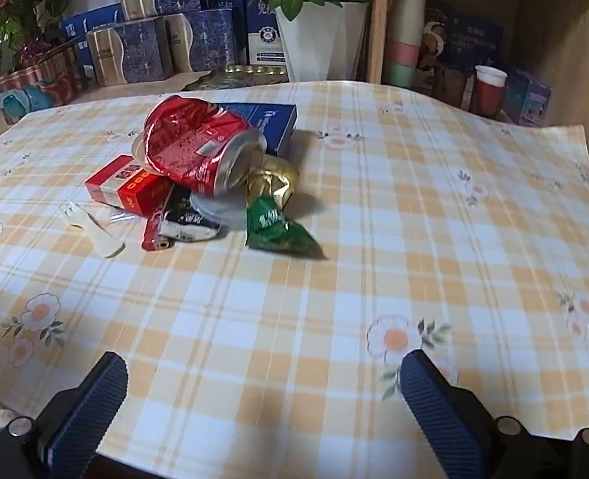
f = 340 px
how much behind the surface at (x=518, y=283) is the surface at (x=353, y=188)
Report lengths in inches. Approx. 3.4 in.
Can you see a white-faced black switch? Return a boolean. False
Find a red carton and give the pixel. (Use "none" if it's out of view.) (x=123, y=188)
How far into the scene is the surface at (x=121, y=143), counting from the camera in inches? Approx. 16.2 in.
